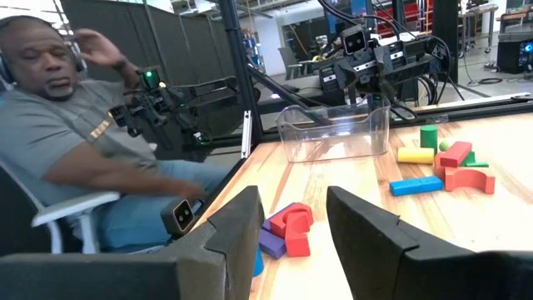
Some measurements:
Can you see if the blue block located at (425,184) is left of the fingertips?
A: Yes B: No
B
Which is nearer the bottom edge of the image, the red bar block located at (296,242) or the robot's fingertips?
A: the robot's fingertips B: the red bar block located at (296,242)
B
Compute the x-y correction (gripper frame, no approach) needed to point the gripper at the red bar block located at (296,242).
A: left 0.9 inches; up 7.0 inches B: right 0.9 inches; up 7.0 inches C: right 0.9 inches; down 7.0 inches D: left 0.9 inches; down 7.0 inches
C
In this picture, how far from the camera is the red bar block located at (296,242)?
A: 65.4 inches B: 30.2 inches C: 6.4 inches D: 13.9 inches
D
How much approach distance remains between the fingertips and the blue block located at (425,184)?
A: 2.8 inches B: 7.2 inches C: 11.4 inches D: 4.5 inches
C
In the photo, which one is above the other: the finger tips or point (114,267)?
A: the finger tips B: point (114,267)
A
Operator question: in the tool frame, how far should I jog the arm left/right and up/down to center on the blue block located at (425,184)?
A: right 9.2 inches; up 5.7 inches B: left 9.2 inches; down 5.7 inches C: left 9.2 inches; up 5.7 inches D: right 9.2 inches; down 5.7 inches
D
